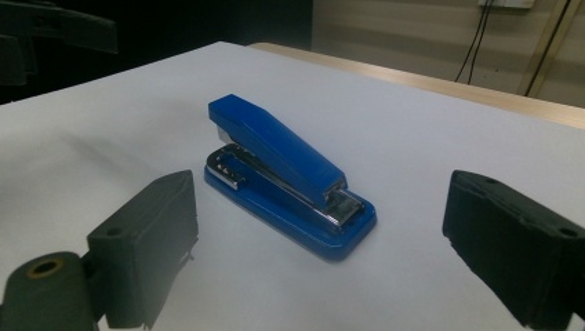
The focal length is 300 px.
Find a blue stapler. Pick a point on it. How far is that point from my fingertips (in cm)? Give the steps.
Where the fingertips would meet: pixel (315, 188), depth ≈ 11.2 cm
Blue stapler: pixel (266, 168), depth ≈ 20.4 cm
Ahead = object depth − fingertip depth = 20.4 − 11.2 = 9.2 cm
Right of the fingertips ≈ -2.6 cm
Down from the fingertips ≈ -0.6 cm
Straight-line distance = √(ahead² + right² + down²) = √(9.2² + (-2.6)² + (-0.6)²) = 9.6 cm
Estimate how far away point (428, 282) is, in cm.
15.8
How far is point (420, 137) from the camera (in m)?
0.269
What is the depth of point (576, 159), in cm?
23.2
